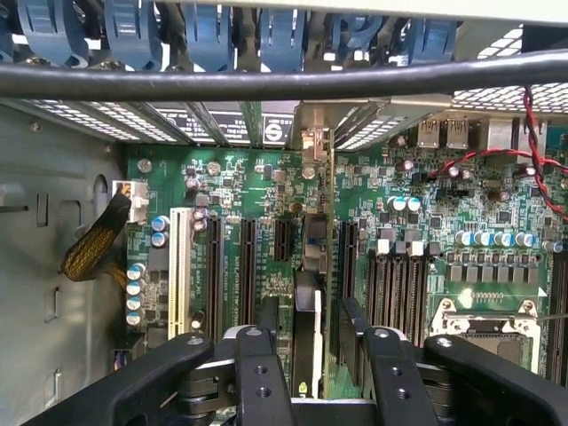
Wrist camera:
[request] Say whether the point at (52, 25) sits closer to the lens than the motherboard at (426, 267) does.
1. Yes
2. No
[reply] 1
